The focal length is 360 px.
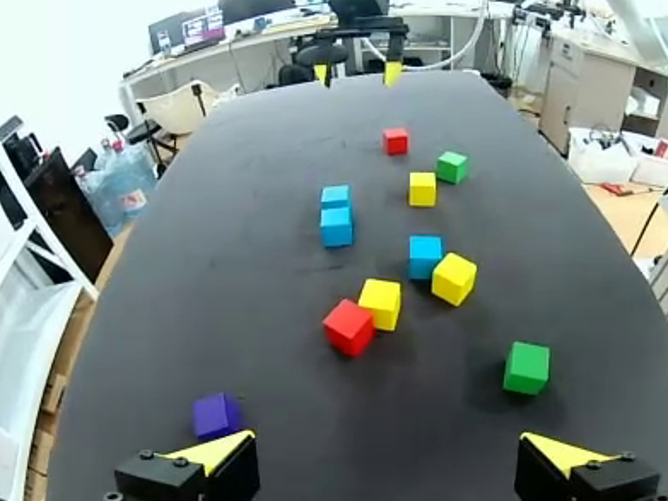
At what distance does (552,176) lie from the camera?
0.449m

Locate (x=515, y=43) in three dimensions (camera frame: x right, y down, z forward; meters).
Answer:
(1.237, -1.600, 2.104)

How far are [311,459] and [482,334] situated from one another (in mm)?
179

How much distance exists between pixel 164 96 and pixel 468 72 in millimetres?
1577

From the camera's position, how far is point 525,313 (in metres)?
0.296

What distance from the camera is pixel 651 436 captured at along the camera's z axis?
0.180 metres

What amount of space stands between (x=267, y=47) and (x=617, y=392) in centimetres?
315.6

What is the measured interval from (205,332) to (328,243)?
0.526 feet

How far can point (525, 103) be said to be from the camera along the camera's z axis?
240.2 cm

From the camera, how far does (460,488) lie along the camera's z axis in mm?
200

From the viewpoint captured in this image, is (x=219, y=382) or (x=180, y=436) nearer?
(x=180, y=436)

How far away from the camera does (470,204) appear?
42.1cm

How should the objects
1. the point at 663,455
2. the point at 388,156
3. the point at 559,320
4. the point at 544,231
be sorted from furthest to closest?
the point at 388,156, the point at 544,231, the point at 559,320, the point at 663,455

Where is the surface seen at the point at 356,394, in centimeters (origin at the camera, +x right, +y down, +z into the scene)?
(1.6, 11.4, 27.1)

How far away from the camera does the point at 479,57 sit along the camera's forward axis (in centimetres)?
250.2

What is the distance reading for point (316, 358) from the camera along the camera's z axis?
11.84 inches

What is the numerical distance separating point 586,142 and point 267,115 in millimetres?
1788

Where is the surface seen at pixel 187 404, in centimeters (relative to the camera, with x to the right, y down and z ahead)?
(-13.7, 13.1, 28.5)

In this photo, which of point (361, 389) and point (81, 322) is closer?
point (361, 389)

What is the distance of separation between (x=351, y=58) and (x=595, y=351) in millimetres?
2727

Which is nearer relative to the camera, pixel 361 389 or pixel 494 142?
pixel 361 389

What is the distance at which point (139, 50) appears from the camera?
8.197ft

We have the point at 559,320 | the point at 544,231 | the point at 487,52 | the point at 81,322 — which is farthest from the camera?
the point at 487,52
